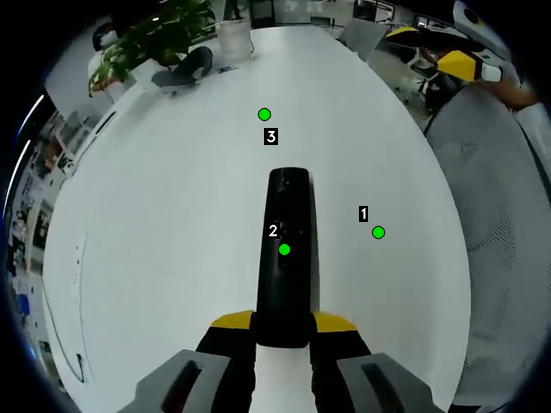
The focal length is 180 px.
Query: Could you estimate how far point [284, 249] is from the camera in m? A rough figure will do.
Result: 0.12 m, roughly.
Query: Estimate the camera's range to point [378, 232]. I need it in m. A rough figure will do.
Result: Maybe 0.15 m.
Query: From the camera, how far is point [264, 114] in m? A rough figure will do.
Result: 0.23 m or so.
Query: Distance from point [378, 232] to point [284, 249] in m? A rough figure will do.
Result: My estimate is 0.09 m.
